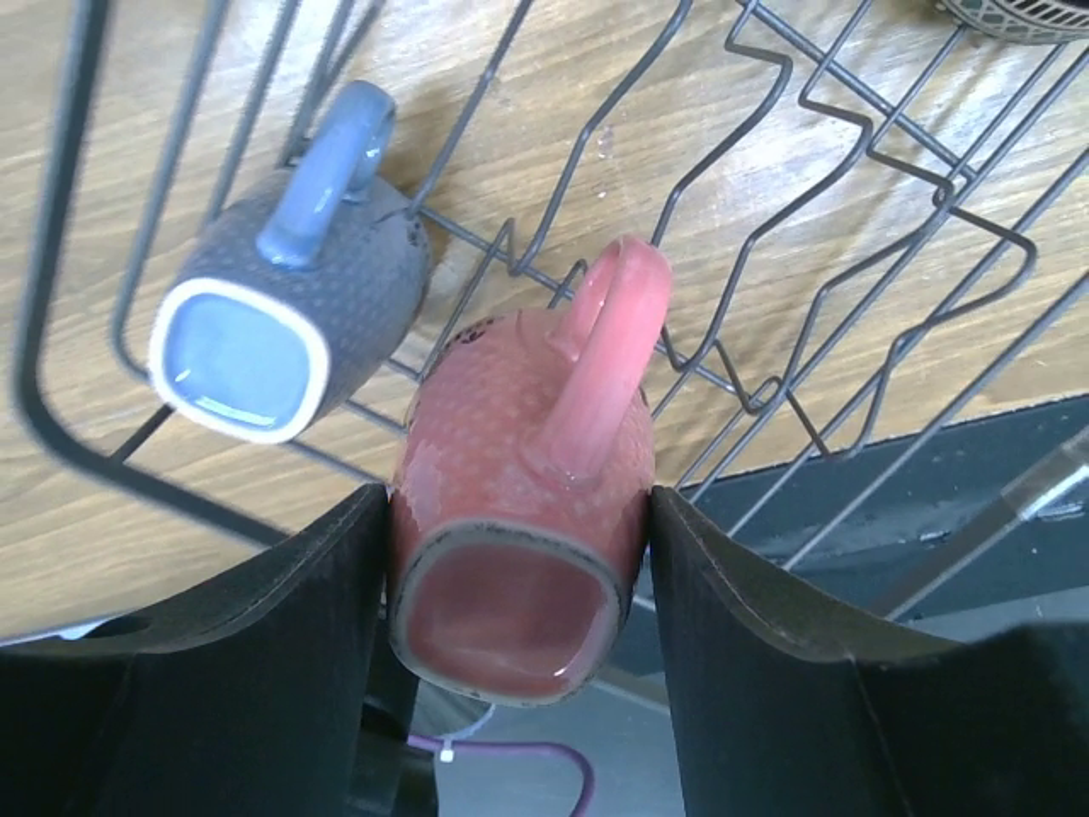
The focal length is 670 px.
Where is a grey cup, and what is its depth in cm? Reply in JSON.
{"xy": [296, 293], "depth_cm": 16.2}
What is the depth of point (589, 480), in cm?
12.4
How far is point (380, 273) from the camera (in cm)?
19.3
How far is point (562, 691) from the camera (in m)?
0.13
